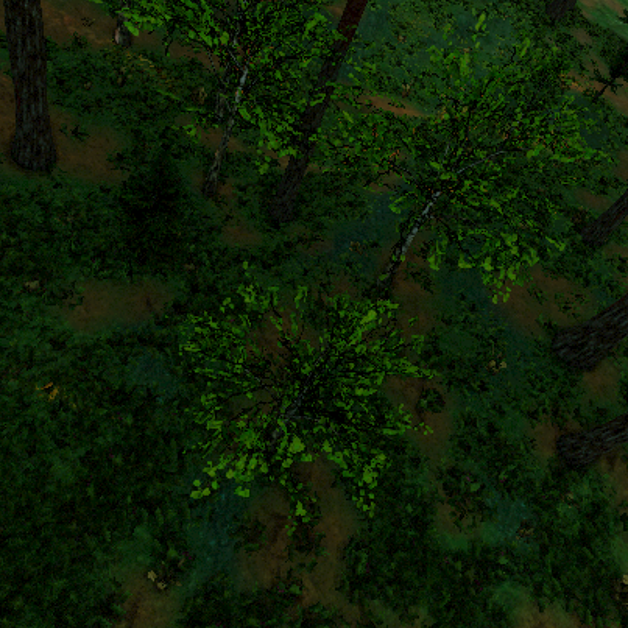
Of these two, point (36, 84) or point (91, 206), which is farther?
point (91, 206)

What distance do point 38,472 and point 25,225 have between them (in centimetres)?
633

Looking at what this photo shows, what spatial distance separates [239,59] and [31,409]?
31.7 feet

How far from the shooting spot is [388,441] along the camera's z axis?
12.6 m

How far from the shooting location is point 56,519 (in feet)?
32.1

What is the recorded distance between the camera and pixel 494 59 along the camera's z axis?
24.9 meters

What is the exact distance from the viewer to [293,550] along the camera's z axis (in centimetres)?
1061

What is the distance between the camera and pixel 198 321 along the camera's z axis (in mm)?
8774

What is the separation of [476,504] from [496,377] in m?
3.82

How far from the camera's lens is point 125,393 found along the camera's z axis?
11413mm

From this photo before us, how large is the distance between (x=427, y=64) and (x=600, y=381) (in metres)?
17.9

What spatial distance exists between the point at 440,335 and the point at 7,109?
14.7 meters

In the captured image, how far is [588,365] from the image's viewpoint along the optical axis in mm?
15017

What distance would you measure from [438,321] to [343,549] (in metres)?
7.36

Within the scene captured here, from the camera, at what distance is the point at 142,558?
9.90m

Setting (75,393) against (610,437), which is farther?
(610,437)

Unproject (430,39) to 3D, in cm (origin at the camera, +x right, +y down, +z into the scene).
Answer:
(609, -1429, 2482)

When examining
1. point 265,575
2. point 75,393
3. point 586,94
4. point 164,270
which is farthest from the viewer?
point 586,94

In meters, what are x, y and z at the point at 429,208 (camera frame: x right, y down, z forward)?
(2.94, -2.72, 12.42)

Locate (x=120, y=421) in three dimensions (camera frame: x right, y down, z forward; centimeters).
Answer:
(-414, 227, 1102)

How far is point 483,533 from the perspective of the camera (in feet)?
39.2

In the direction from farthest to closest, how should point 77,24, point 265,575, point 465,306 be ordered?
point 77,24 → point 465,306 → point 265,575

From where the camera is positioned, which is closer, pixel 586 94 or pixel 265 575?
pixel 265 575
